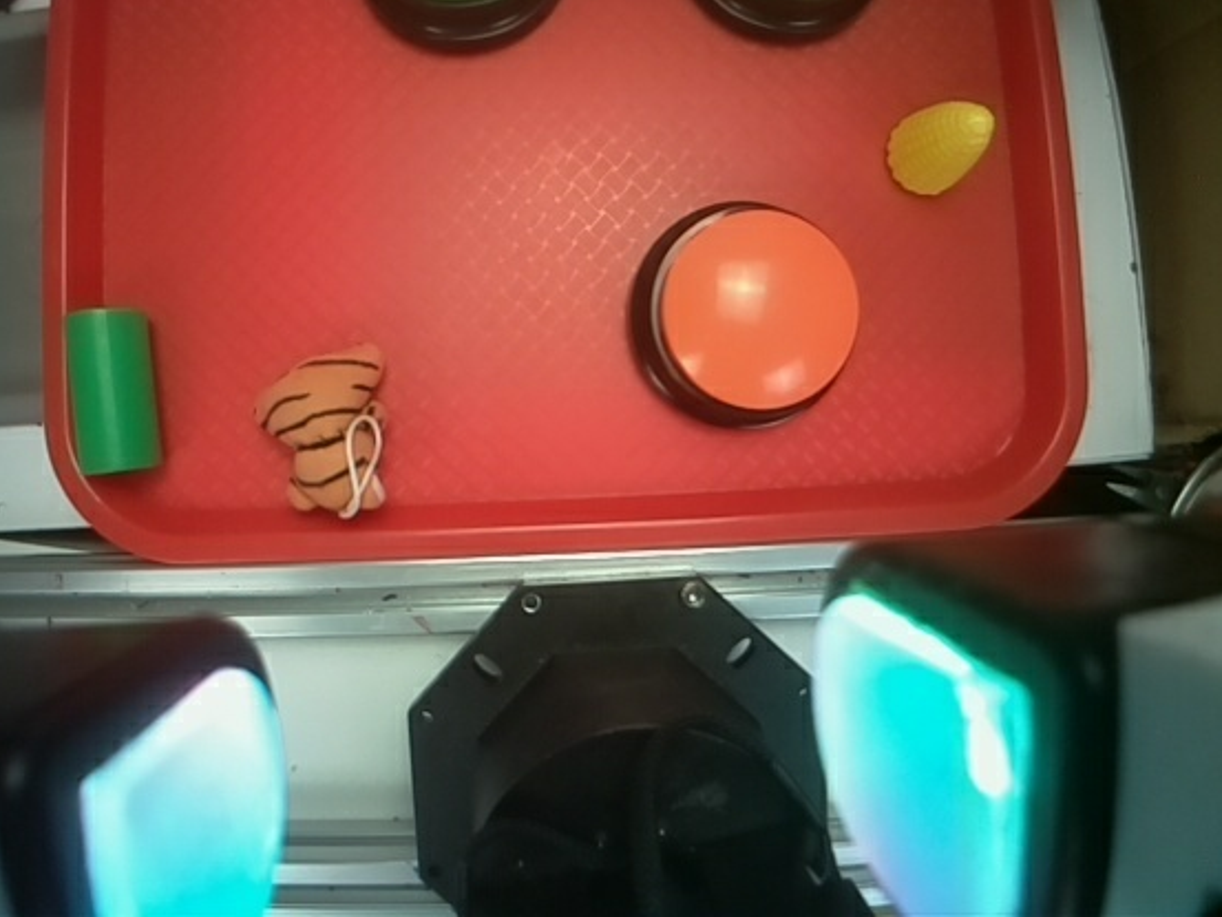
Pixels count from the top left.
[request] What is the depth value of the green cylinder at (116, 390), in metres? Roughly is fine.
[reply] roughly 0.26 m
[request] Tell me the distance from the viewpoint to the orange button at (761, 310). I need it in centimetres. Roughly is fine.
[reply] roughly 25 cm
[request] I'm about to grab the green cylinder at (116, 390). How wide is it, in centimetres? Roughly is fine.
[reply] roughly 3 cm
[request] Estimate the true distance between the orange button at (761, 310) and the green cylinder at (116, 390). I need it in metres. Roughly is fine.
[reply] roughly 0.24 m
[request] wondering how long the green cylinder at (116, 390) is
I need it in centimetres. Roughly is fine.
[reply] roughly 6 cm
